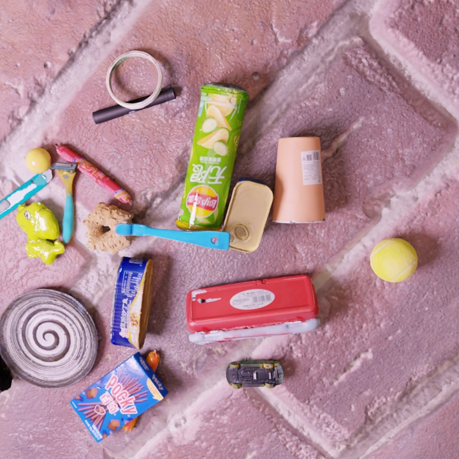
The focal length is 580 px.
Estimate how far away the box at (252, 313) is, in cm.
91.6
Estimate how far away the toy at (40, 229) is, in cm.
95.0
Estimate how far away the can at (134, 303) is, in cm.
93.1
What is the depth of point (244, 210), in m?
0.84
